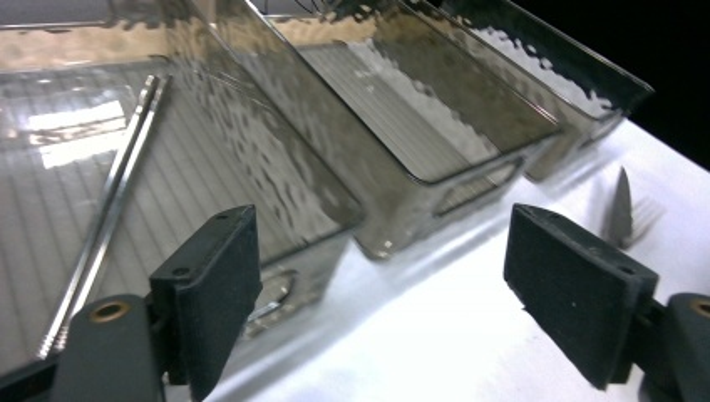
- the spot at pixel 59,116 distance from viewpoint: 24.1 centimetres.
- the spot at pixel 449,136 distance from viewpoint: 33.9 centimetres.
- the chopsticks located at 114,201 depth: 20.7 centimetres.
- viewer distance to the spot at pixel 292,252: 13.5 centimetres.
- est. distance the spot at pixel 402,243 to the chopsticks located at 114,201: 17.3 centimetres.
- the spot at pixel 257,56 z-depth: 27.2 centimetres.
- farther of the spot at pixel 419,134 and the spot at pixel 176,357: The spot at pixel 419,134.
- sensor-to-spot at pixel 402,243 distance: 23.4 centimetres.
